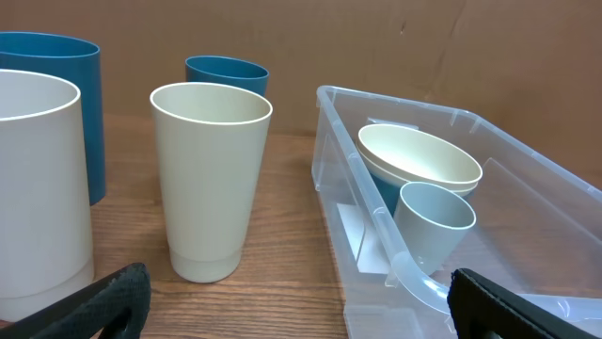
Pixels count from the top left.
Question: Compute the lateral displacement of the cream tumbler seen at x=209, y=184 from the center of the fingertips. Give it in centimetres. A rough figure will do.
Answer: Left by 7 centimeters

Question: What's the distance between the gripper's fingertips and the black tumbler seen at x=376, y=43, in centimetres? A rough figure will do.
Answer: No black tumbler visible

